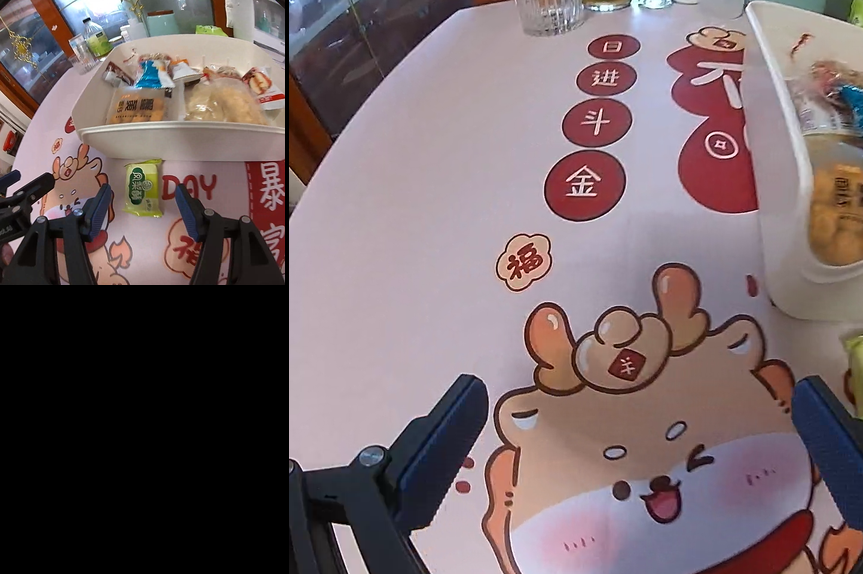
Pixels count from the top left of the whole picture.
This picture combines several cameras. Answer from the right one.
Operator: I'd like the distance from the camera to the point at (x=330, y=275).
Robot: 25 centimetres
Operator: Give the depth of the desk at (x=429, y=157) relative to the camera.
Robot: 29 centimetres
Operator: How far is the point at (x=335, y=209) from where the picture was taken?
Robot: 28 centimetres
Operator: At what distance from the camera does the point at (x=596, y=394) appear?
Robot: 18 centimetres
